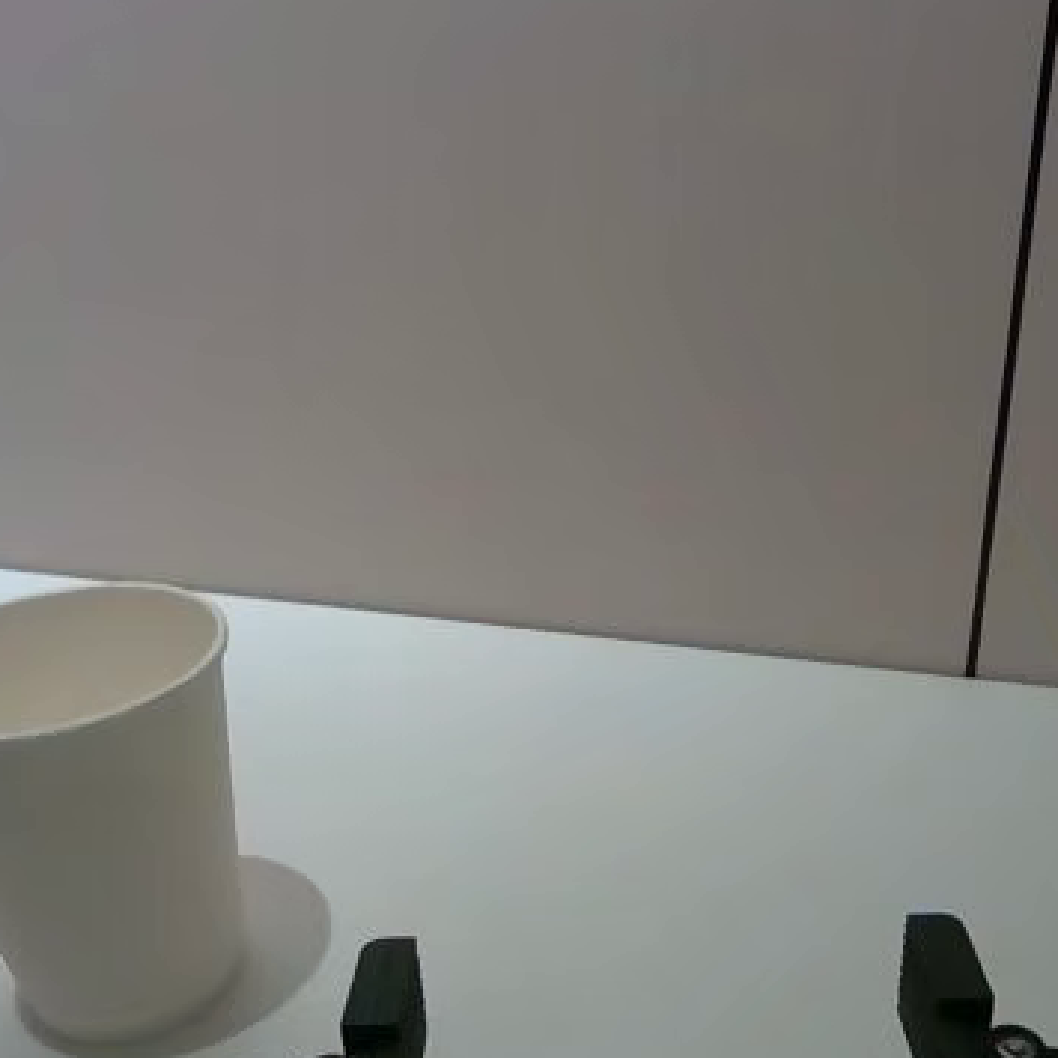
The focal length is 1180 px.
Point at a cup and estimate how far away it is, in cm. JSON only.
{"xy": [87, 779], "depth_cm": 28.5}
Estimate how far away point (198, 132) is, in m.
0.496
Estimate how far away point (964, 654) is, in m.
0.517
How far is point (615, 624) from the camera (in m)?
0.559
